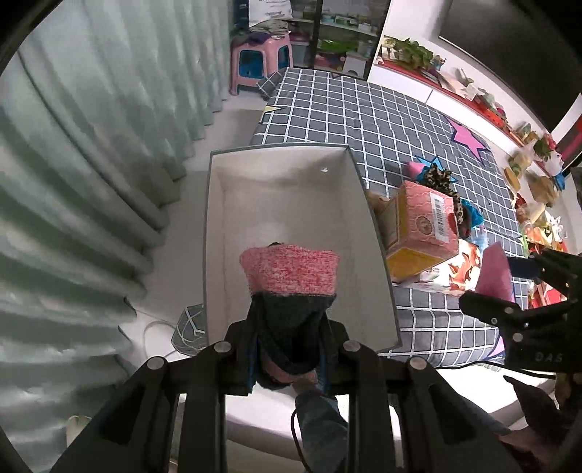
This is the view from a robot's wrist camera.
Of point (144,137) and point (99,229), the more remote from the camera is point (144,137).
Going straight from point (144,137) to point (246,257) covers 85.8 cm.
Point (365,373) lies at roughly 6.2 cm from the camera.
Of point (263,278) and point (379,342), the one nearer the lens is point (263,278).
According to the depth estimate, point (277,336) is 8.7 cm from the camera.
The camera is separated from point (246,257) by 10.1 cm.
